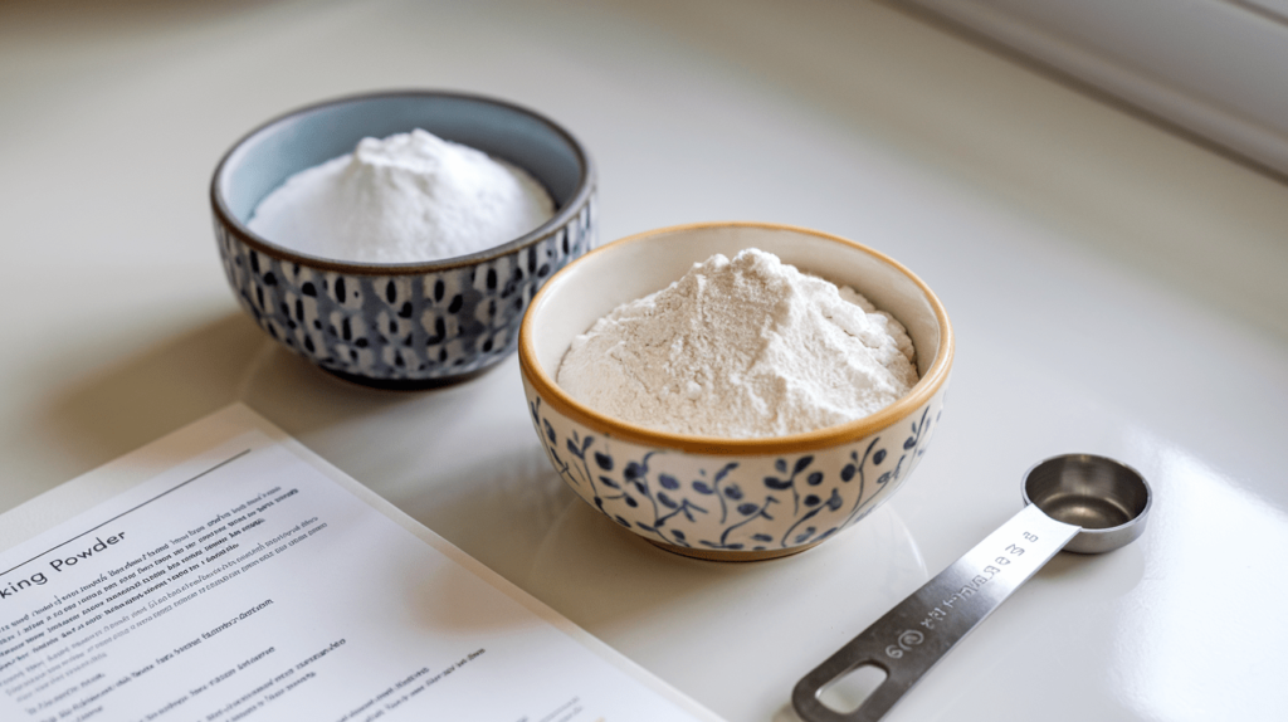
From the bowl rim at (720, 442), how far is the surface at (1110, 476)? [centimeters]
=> approximately 13.4 cm
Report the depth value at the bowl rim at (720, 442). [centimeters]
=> approximately 38.9 cm
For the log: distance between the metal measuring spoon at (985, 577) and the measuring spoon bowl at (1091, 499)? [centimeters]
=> approximately 6.2 cm
